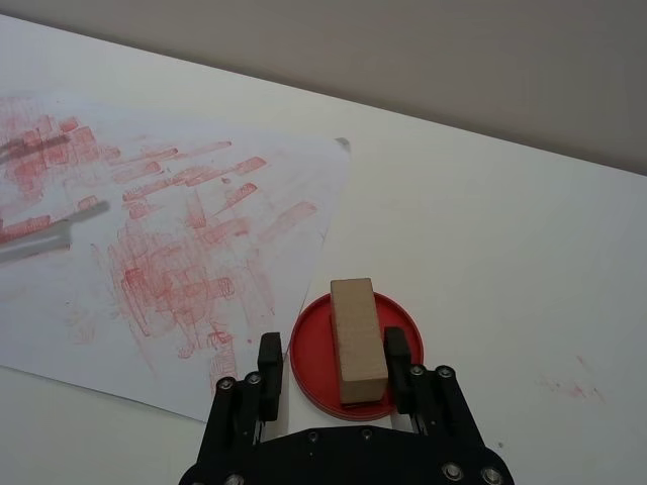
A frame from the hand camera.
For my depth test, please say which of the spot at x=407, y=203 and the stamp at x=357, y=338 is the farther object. spot at x=407, y=203
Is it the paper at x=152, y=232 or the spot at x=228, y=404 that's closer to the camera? spot at x=228, y=404
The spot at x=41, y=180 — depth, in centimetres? 26.9
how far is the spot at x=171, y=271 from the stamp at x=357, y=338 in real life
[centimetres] 12.4
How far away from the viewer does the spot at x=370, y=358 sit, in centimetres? 16.3
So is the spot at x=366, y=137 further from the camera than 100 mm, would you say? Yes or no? Yes
